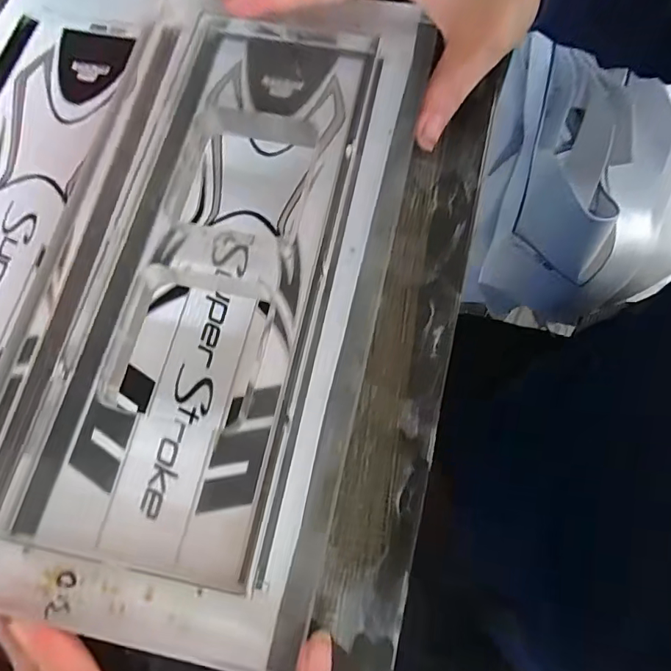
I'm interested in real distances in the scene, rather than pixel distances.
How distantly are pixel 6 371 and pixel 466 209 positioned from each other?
0.761ft

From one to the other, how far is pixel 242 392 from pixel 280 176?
0.389 ft

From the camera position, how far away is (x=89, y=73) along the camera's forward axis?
30.0 centimetres

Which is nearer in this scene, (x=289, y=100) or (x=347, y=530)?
(x=347, y=530)

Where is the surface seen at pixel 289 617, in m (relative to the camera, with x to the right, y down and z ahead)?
(-0.018, 0.112, 0.179)

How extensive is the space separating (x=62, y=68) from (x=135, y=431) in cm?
22.0

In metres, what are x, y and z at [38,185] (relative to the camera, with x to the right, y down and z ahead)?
(-0.155, -0.075, 0.270)

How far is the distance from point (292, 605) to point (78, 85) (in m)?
0.299

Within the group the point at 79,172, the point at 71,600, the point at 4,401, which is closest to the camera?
the point at 71,600

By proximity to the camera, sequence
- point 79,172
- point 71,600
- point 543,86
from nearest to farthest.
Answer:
point 71,600, point 79,172, point 543,86

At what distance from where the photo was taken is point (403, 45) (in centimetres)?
27.6

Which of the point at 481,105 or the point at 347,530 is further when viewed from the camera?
the point at 481,105

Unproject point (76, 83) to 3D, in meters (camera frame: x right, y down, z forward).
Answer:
(-0.145, -0.138, 0.298)

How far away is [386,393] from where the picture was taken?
219 mm

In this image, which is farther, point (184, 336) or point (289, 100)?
point (289, 100)

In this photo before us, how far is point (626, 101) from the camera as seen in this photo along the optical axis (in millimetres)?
464

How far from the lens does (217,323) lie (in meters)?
0.235

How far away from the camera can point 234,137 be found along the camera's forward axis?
0.882ft

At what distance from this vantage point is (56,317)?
230 millimetres

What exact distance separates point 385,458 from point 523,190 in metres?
0.360

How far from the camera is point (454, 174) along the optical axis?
0.264 meters

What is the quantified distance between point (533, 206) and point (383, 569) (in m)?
0.402

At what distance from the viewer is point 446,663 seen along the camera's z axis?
426 millimetres
